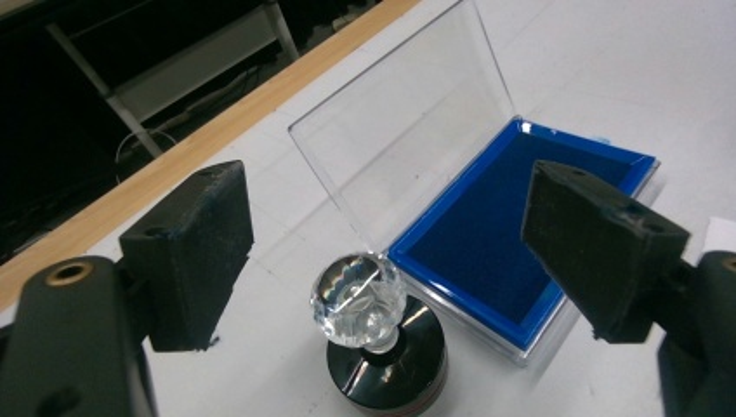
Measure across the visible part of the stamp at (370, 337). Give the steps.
True size ≈ 5.2 cm
Edges: (326, 350), (438, 319)
Size in pixels = √((438 - 326)² + (350 - 319)²) = 116 px
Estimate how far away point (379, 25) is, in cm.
46.3
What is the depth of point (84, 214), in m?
0.36
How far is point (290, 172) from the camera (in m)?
0.30
